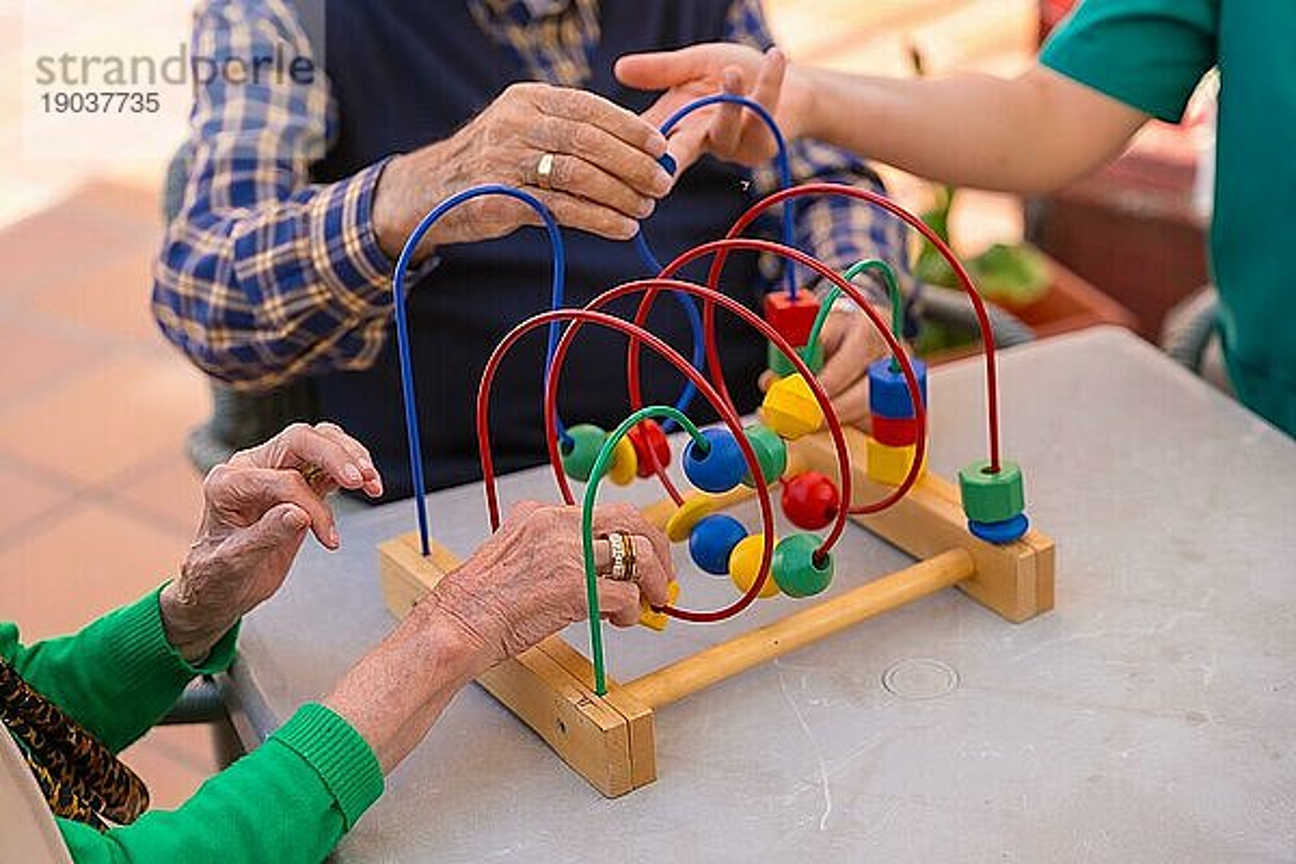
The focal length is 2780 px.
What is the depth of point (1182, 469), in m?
1.53
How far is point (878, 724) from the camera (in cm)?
132.4
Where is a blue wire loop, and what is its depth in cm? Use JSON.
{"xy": [560, 288], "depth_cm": 141.9}
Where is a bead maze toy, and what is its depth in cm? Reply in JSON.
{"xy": [741, 471], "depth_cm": 133.1}
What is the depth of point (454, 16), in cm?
167.1
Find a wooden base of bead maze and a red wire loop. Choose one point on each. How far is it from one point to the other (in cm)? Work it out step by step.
Wooden base of bead maze: pixel (631, 703), depth ≈ 129.4 cm
Red wire loop: pixel (551, 437), depth ≈ 138.8 cm
Offset across the image ≈ 13.0 cm
Depth offset = 138.8 − 129.4 = 9.4 cm
Straight-line distance = √(offset across the image² + depth offset²) = √(13.0² + 9.4²) = 16.0 cm
